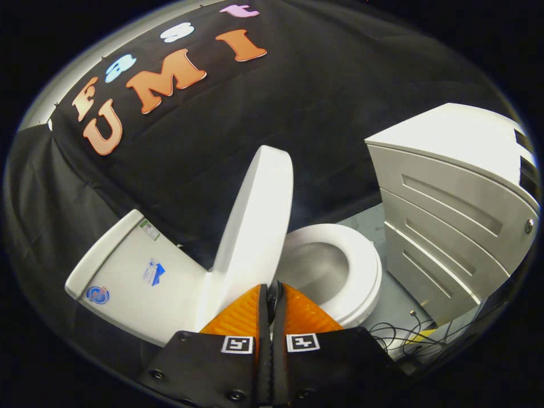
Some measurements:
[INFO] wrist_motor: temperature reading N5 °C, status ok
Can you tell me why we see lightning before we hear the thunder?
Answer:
Light travels much faster than sound, so the flash reaches us first.
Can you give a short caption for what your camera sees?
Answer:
A gripper with orange fingers faces a white toilet in front of a black curtain.
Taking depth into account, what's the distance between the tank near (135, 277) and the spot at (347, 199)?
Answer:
Approx. 117.1 centimetres
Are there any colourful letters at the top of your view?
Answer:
Yes, there are colourful letters on the dark backdrop.
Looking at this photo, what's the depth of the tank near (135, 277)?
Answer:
Approx. 32.2 centimetres
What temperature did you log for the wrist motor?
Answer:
The wrist motor temperature was logged as N5 °C.
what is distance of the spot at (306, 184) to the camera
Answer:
Approx. 105.4 centimetres
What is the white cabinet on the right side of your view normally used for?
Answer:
Storing things
